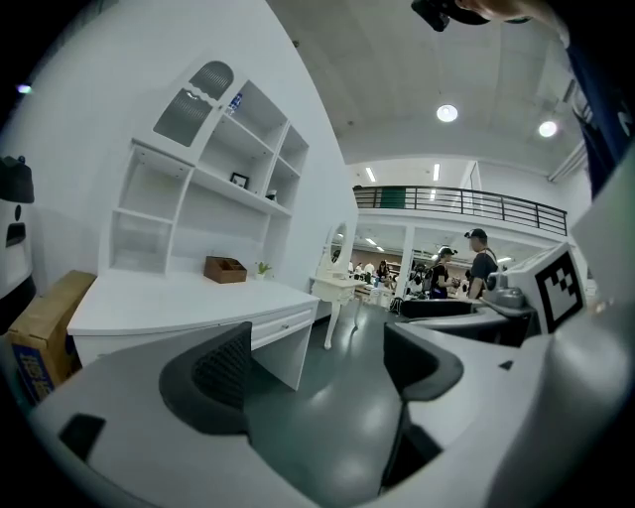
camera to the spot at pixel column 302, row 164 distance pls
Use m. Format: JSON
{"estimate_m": 1.085}
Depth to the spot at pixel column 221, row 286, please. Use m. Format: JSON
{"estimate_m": 0.657}
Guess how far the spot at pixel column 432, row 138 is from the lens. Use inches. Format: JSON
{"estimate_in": 134.0}
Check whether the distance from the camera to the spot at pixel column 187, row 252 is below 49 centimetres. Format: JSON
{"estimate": false}
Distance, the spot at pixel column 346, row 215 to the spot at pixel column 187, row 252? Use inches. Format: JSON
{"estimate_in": 86.7}
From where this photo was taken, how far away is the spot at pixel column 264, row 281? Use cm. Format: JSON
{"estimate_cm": 100.7}
